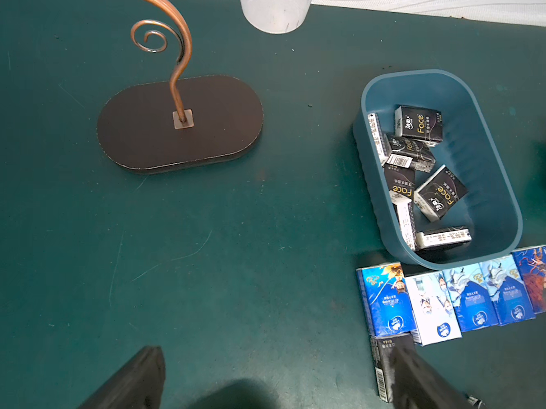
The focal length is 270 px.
<question>How much distance separates the camera from the spot at pixel x=222, y=346? Roughly is fine.</question>
<answer>0.32 m.</answer>
<question>How much distance separates the camera from the spot at pixel x=19, y=280? Roughly is fine.</question>
<answer>0.32 m.</answer>
<question>How much distance separates the camera from the spot at pixel x=468, y=387? Roughly is fine.</question>
<answer>0.33 m.</answer>
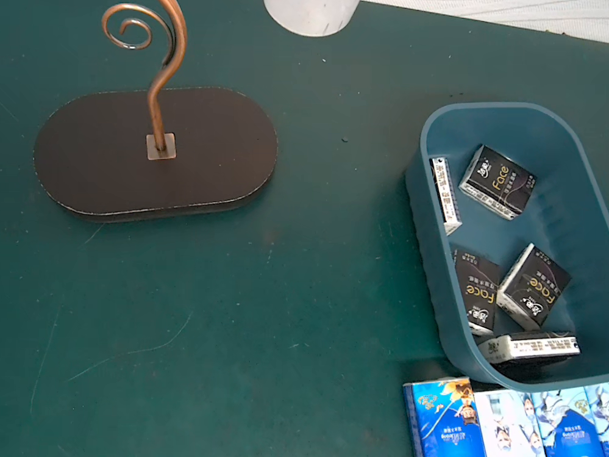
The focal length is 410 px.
<question>How much distance separates the camera from the spot at pixel x=22, y=127? Roughly is fine.</question>
<answer>0.38 m.</answer>
<question>How much distance separates the camera from the spot at pixel x=50, y=302? Roughly is fine.</question>
<answer>0.33 m.</answer>
<question>How much distance separates the camera from the spot at pixel x=493, y=186? Roughly is fine.</question>
<answer>0.41 m.</answer>
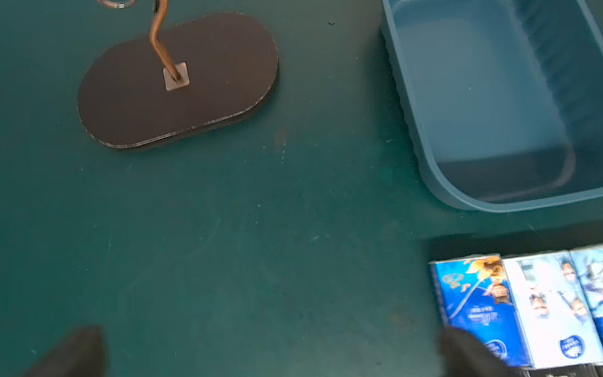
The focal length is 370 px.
<question>How much distance separates the camera from the spot at pixel x=520, y=232? Roughly is fine.</question>
<answer>0.34 m.</answer>
<question>How much distance separates the camera from the spot at pixel x=177, y=366? Roughly is fine.</question>
<answer>0.33 m.</answer>
<question>How much distance separates the camera from the spot at pixel x=348, y=1? Roughly is fine.</question>
<answer>0.40 m.</answer>
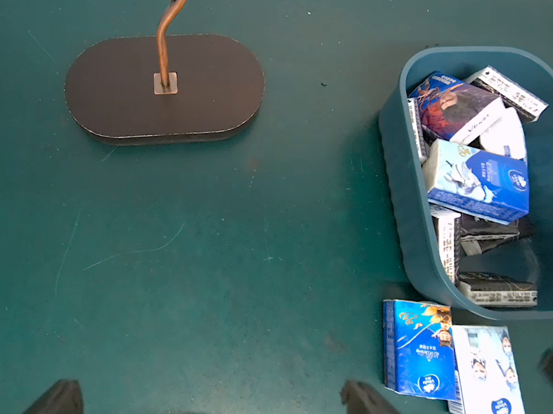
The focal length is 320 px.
<question>How much distance separates the camera from the spot at pixel x=187, y=126? Roughly is fine.</question>
<answer>0.32 m.</answer>
<question>How much distance separates the camera from the spot at pixel x=459, y=217? Roughly is fine.</question>
<answer>0.31 m.</answer>
<question>How much distance separates the camera from the spot at pixel x=388, y=135? Roughly is fine.</question>
<answer>0.36 m.</answer>
